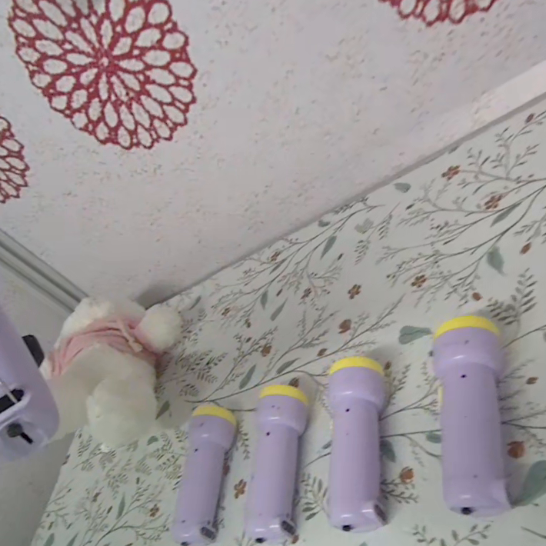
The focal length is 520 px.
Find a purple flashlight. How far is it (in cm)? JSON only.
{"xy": [355, 378], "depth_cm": 40.3}
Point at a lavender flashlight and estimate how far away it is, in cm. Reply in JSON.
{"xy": [467, 340], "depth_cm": 34.8}
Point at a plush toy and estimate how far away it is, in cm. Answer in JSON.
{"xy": [104, 359], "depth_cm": 63.9}
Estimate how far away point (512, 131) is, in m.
0.49
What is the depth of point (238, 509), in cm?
47.2
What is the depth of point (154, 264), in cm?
81.7
